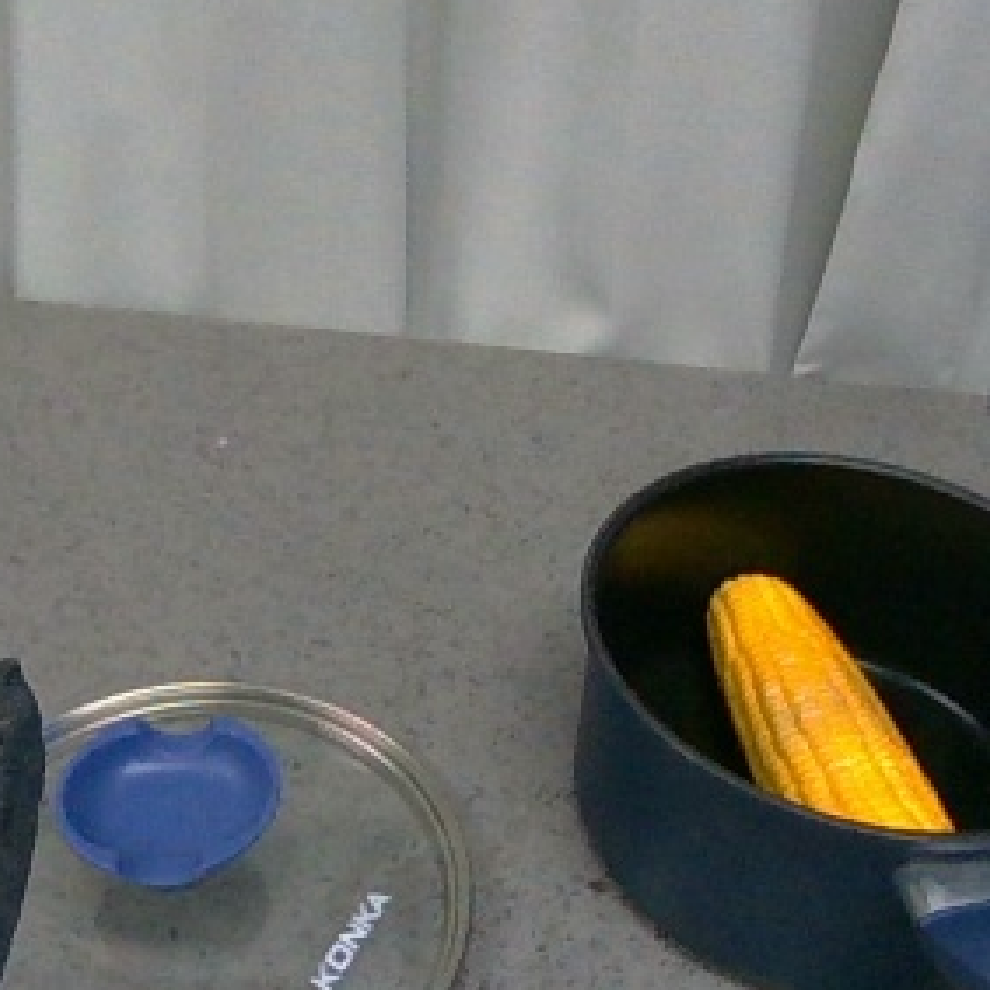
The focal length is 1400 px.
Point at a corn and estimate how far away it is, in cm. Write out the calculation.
Location: (816, 732)
Endpoints: (751, 758), (871, 686)
Size in pixels = sqrt((871 - 751)^2 + (758 - 686)^2) = 140 px
Actual size: about 4.4 cm
Depth = focal length * actual size / size in pixels = 1400 * 4.4 / 140 = 44.0 cm
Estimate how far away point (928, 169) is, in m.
0.63
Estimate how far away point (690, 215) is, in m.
0.66
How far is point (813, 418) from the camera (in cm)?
67.9
